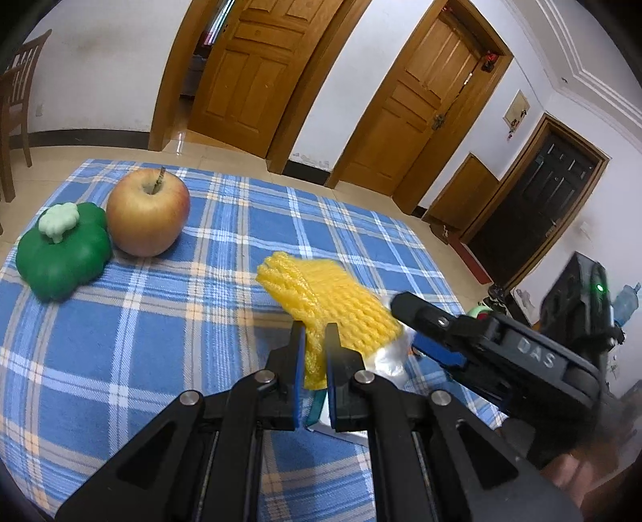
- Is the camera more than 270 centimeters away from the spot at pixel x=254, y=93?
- No.
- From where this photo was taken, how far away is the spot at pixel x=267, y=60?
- 126 centimeters.
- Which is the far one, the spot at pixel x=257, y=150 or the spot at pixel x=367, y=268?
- The spot at pixel x=257, y=150.
